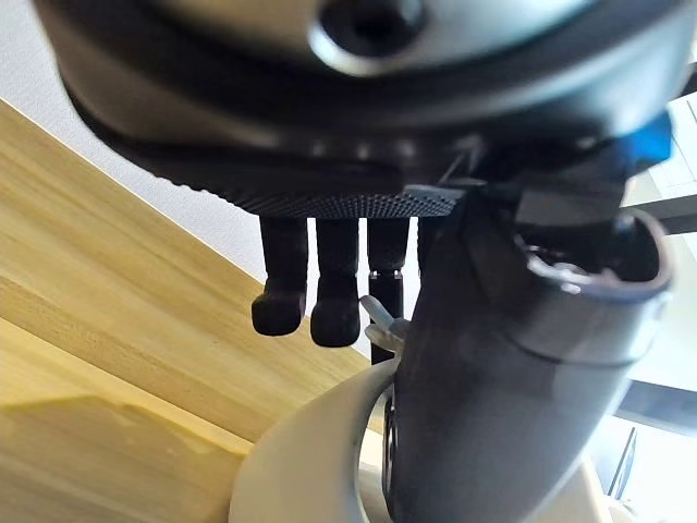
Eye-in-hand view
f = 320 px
| camera-to-point (x=402, y=404) distance | 6.5 cm |
| camera-to-point (x=559, y=486) distance | 6.2 cm |
| point (x=17, y=433) depth value | 10.4 cm |
| which farther point (x=551, y=258) or point (x=269, y=283) | point (x=269, y=283) |
| point (x=398, y=326) → point (x=269, y=283) length | 5.8 cm |
| point (x=398, y=326) range from camera | 11.7 cm |
| point (x=596, y=99) camera range | 4.1 cm |
